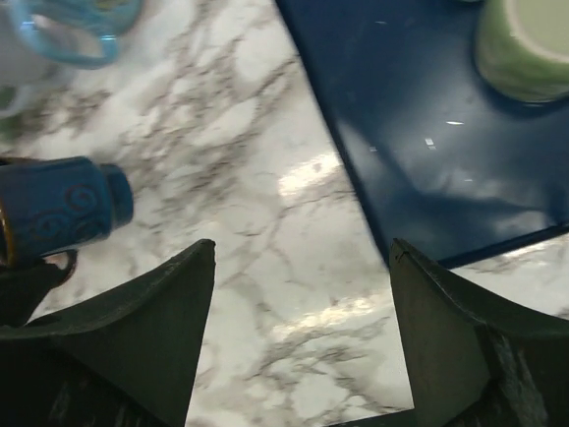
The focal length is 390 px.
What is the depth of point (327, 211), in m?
0.331
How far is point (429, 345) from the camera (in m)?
0.096
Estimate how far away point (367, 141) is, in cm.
31.2
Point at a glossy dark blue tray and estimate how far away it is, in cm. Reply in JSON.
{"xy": [473, 174], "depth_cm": 29.0}
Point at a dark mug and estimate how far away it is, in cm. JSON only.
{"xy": [62, 206], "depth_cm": 24.1}
